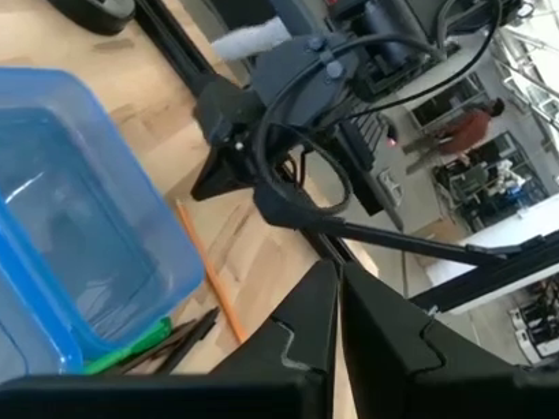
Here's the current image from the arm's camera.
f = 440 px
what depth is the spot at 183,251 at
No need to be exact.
Approx. 40 cm.
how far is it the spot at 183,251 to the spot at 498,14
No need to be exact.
Approx. 36 cm.
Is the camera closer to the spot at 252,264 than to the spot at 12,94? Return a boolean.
False
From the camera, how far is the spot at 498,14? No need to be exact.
Approx. 40 cm.
